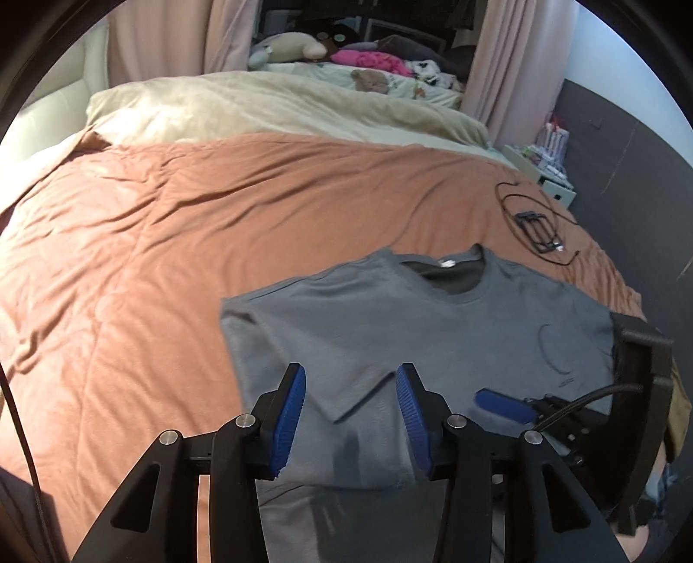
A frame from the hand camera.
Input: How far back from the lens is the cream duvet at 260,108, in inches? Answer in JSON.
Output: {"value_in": 21.9}
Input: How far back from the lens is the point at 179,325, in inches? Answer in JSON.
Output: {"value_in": 10.4}
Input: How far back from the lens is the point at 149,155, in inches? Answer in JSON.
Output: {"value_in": 17.1}
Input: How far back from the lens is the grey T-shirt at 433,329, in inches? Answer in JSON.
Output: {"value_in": 12.0}
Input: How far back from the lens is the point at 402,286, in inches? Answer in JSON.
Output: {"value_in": 13.4}
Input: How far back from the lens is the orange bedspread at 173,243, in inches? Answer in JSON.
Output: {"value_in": 13.3}
